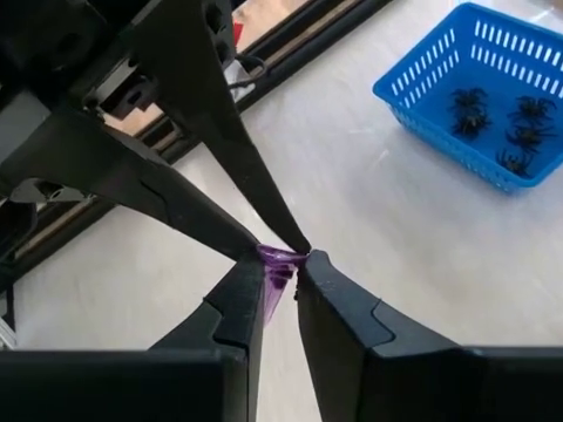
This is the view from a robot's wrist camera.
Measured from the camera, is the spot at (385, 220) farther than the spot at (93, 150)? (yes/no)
Yes
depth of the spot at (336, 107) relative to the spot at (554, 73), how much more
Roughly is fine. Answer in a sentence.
From the camera, the spot at (336, 107) is more distant than the spot at (554, 73) by 4 in.
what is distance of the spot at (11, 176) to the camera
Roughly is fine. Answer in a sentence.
As far as I can tell, the spot at (11, 176) is 4 in from the camera.
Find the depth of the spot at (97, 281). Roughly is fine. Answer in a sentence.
The spot at (97, 281) appears at a camera distance of 18 in.
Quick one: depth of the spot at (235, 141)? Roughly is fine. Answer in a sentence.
Along the camera's viewing axis, the spot at (235, 141) is 4 in out.
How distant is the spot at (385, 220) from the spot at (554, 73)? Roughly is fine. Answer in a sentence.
The distance separating the spot at (554, 73) and the spot at (385, 220) is roughly 7 in.
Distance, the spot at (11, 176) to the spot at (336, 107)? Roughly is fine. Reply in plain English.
Straight-line distance, the spot at (11, 176) to the spot at (336, 107): 15 in.
